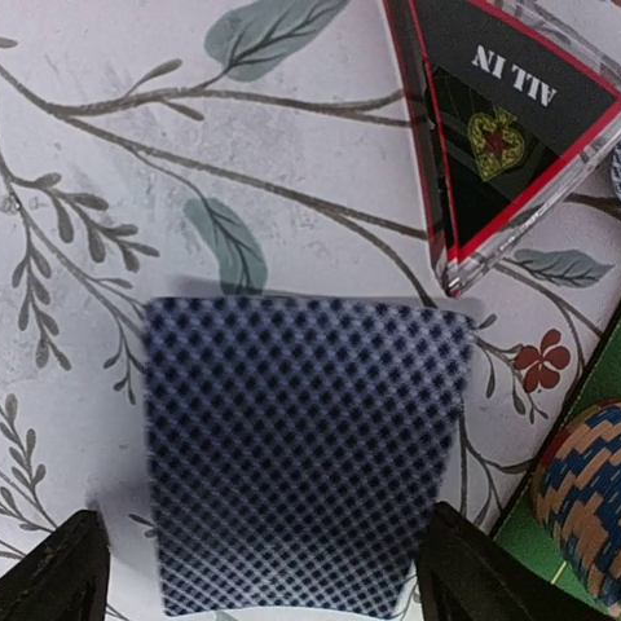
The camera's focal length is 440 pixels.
In the eye-in-hand camera, how far vertically is the dark triangular marker at [516, 102] from the gripper's approach line? No need to be exact.
Estimate: 4 inches up.
How far apart sideways are the gripper tips and the dark triangular marker at [516, 102], and in what direction? No need to be exact.
It comes to 2 inches to the right.
